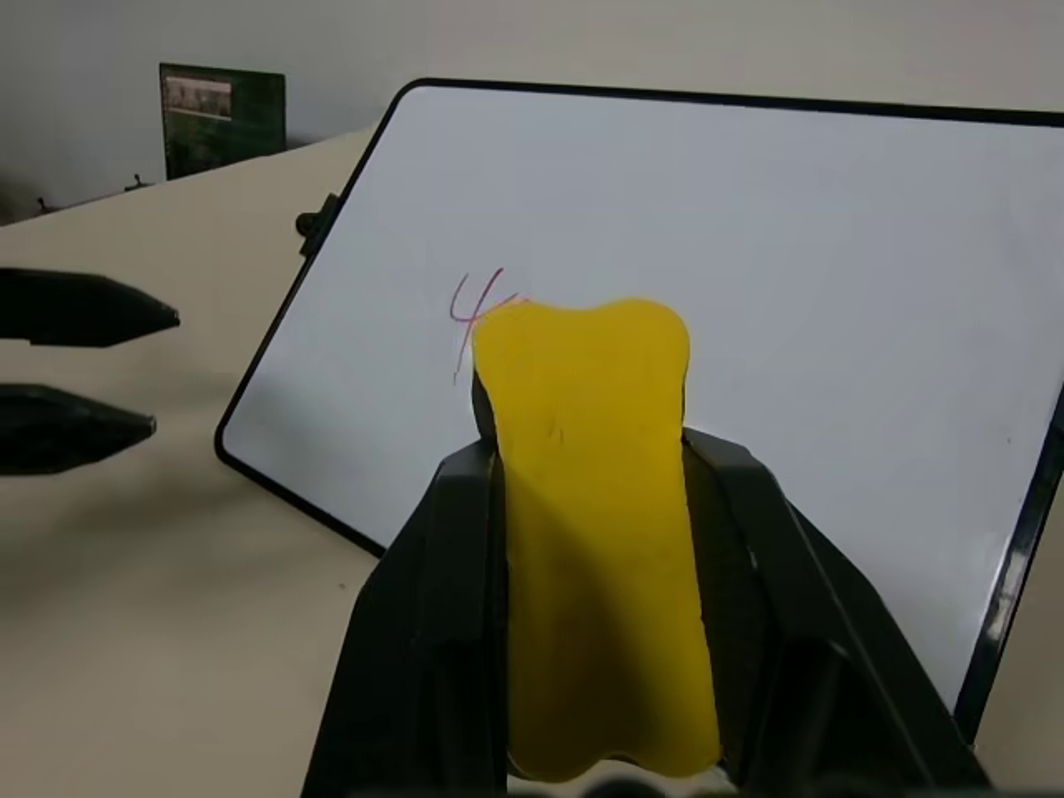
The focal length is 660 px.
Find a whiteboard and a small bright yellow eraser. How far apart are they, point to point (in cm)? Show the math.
Whiteboard: at (858, 266), depth ≈ 19.9 cm
Small bright yellow eraser: at (607, 655), depth ≈ 7.9 cm
Difference across the image ≈ 11.7 cm
Depth difference = 19.9 - 7.9 = 12.0 cm
Total distance = √(difference across the image² + depth difference²) = √(11.7² + 12.0²) = 16.8 cm
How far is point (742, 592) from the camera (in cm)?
6.8
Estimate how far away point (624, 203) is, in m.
0.25
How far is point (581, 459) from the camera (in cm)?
8.8
